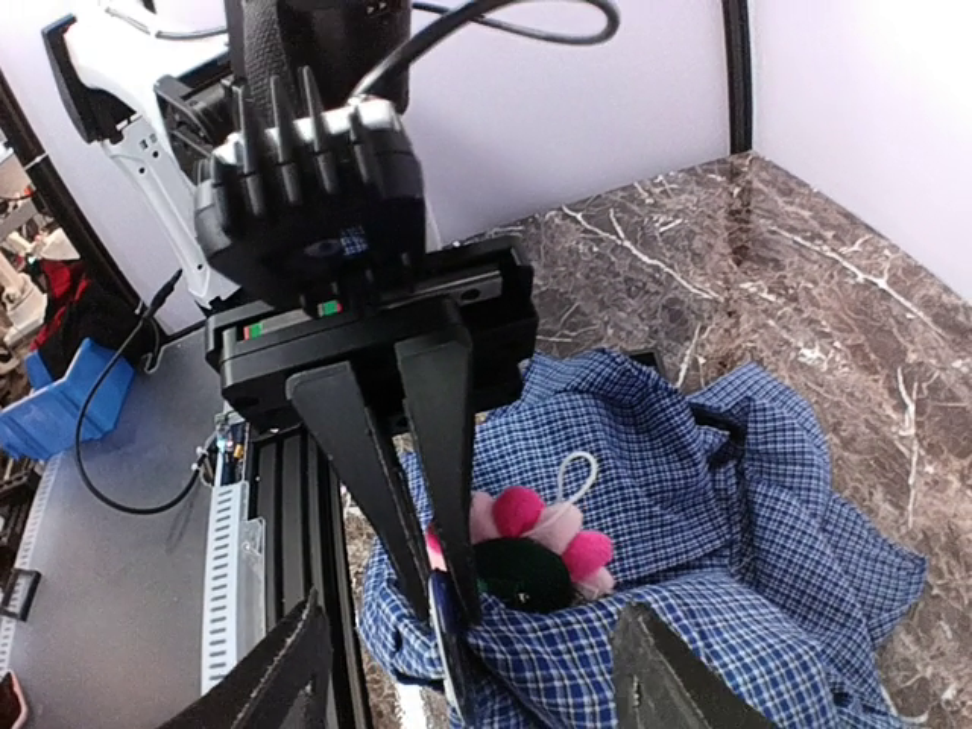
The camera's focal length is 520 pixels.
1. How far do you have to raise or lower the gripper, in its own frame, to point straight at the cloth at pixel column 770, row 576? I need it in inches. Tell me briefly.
You'd move 6 in down.
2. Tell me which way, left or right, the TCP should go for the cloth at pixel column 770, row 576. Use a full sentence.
Relative to my fingers, the cloth at pixel column 770, row 576 is on my right.
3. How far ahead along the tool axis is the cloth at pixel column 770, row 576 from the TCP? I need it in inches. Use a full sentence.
The approach depth from the fingertips to the cloth at pixel column 770, row 576 is about 5 in.
